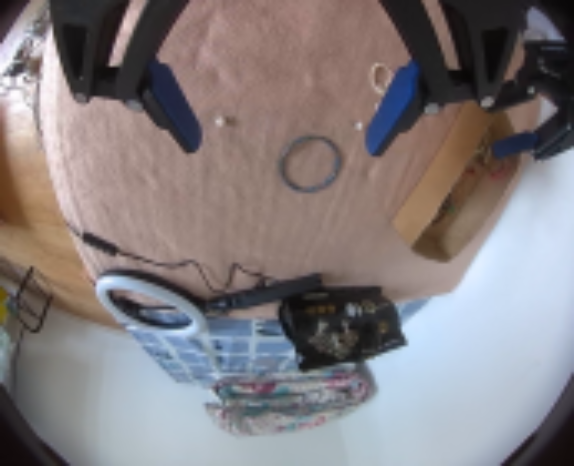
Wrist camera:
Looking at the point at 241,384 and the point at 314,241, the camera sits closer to the point at 314,241.
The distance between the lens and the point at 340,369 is 858 mm.
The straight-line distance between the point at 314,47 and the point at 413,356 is 972 mm.
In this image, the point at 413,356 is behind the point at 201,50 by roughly 475 mm.
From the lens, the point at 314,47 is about 168 mm away.
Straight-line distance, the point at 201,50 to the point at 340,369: 1188 mm.
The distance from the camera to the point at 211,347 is 576 mm.
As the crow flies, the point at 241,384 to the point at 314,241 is 847 mm.
